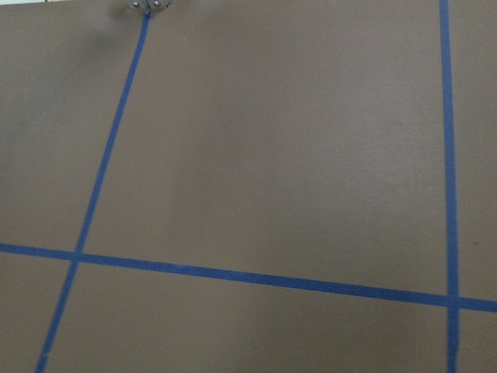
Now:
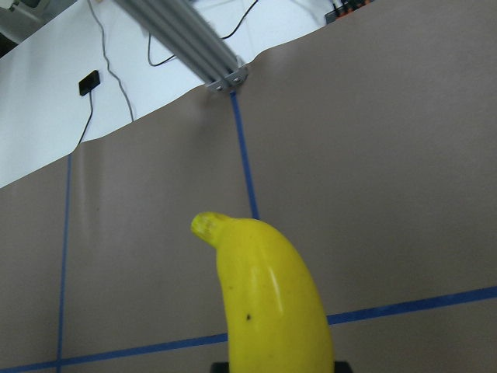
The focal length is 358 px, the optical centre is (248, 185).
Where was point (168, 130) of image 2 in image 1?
[67, 25]
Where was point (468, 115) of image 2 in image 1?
[337, 124]
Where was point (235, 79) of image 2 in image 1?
[156, 2]
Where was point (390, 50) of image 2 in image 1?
[303, 39]
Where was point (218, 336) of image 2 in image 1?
[22, 247]
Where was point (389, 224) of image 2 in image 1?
[228, 195]
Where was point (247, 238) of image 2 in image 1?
out of view
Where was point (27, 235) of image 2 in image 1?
out of view
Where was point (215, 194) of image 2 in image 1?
[84, 108]
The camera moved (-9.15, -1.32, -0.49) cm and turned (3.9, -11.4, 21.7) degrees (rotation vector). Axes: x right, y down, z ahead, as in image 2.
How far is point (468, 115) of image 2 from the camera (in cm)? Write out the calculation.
In image 1: (337, 124)
Lens distortion: small
Corrected for the turn = (337, 124) rotated by (-3.9, 11.4, -21.7) degrees = (387, 101)
Disparity in x = 387 - 468 = -81 px
Pixels from centre = 387 - 248 = 139 px
Depth = (focal length * move right - pixels from centre * move ahead) / disparity = (358 * (-9.15) - 139 * (-0.49)) / (-81) = (-3275.7 - (-68.11)) / (-81) = -3207.59 / (-81) = 39.6 cm
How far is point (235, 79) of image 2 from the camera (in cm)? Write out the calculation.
In image 1: (156, 2)
Lens distortion: small
Corrected for the turn = (156, 2) rotated by (-3.9, 11.4, -21.7) degrees = (177, 69)
Disparity in x = 177 - 235 = -58 px
Pixels from centre = 177 - 248 = -71 px
Depth = (focal length * move right - pixels from centre * move ahead) / disparity = (358 * (-9.15) - (-71) * (-0.49)) / (-58) = (-3275.7 - 34.79) / (-58) = -3310.49 / (-58) = 57.1 cm
